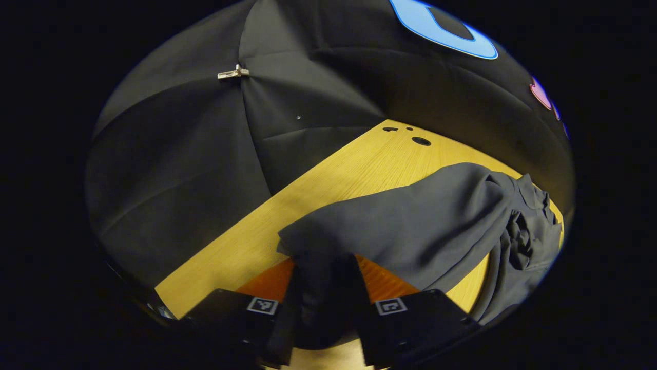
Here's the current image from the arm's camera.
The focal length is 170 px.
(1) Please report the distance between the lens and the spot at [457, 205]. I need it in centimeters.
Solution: 16.7 cm.
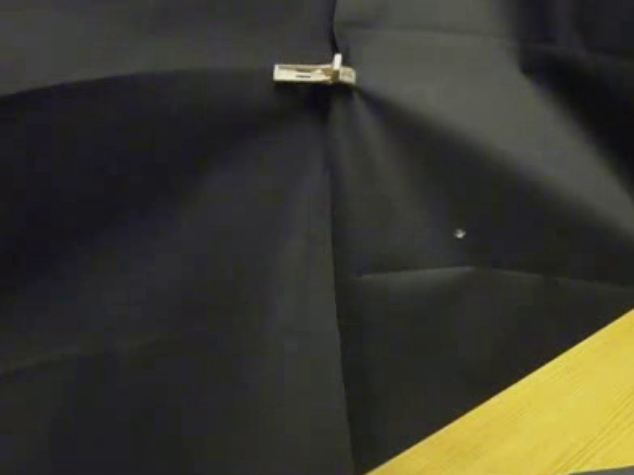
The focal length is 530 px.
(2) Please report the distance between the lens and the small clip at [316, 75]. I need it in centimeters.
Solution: 57.7 cm.
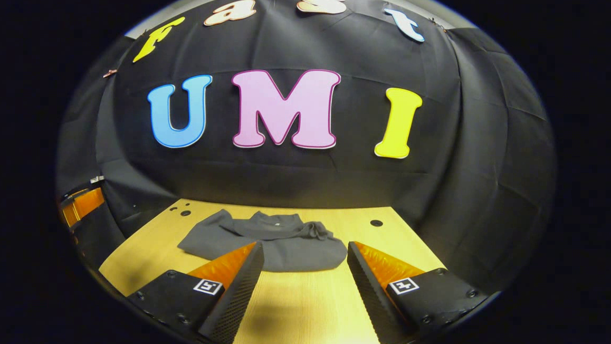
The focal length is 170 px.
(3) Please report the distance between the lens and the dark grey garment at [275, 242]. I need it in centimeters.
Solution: 49.9 cm.
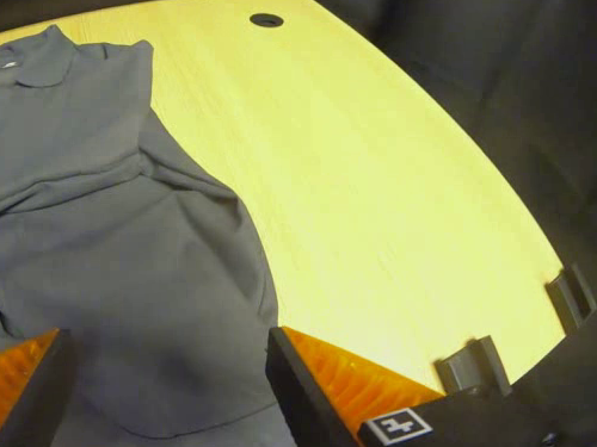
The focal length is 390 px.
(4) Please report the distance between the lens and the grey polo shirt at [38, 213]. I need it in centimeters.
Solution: 28.0 cm.
